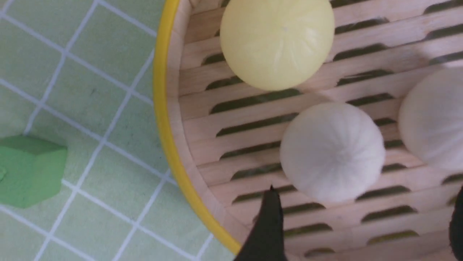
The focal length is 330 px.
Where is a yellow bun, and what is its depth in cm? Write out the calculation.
Pixel: (277, 32)
Edges: (221, 45), (331, 45)
Span in the image = 331 - 221 = 110 px
Real span ≈ 5.2 cm
Distance from the camera = focal length * real span / span in the image = 330 * 5.2 / 110 = 15.6 cm
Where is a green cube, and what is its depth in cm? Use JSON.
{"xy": [33, 157], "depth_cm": 19.0}
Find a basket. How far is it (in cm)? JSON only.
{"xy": [224, 120], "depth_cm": 18.8}
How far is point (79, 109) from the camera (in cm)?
21.9
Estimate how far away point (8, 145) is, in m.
0.19
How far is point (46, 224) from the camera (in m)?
0.23
